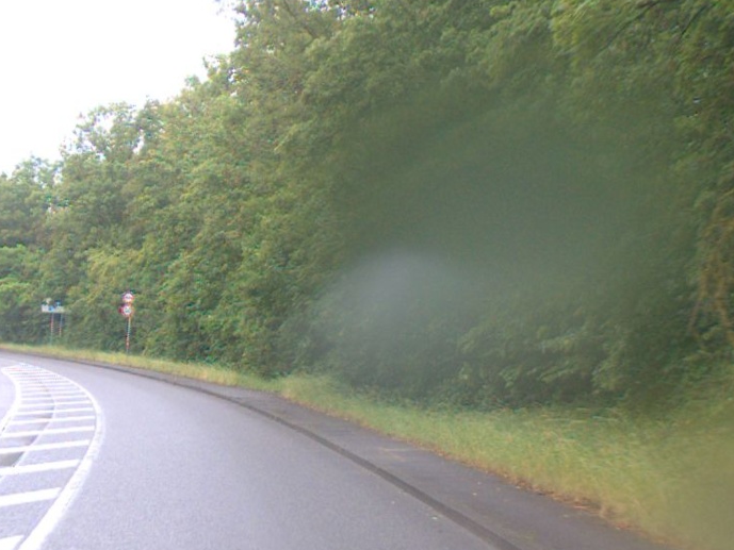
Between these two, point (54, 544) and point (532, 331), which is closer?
point (54, 544)

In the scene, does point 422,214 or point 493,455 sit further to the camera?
point 422,214

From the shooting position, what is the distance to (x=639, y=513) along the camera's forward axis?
49.0 feet

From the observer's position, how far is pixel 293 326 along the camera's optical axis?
54484mm

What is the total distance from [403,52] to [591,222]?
12.1 m

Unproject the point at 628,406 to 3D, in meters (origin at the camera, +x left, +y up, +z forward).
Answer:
(-4.20, -2.03, 27.82)

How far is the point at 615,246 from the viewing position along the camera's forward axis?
1044 inches

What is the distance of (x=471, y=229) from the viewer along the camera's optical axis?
34.5 metres

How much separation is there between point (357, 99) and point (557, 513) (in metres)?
22.8

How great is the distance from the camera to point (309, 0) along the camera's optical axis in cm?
4654

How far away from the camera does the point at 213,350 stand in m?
73.8

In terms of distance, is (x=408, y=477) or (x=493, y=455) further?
(x=493, y=455)

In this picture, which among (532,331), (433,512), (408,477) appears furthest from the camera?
(532,331)

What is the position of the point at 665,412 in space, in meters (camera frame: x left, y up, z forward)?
(-4.52, -1.99, 26.22)

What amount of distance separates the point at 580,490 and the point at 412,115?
21.4 metres

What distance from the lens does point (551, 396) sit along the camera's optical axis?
33.3 meters

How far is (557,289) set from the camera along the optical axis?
29.2m

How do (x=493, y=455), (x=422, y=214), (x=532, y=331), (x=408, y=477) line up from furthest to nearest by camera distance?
(x=422, y=214) → (x=532, y=331) → (x=493, y=455) → (x=408, y=477)

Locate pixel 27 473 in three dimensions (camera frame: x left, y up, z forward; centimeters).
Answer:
(401, -224, 2012)

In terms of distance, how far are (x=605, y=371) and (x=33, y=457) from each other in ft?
30.5

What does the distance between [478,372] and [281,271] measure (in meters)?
17.5

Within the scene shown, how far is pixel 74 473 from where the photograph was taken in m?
20.3

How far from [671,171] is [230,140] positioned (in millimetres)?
48576
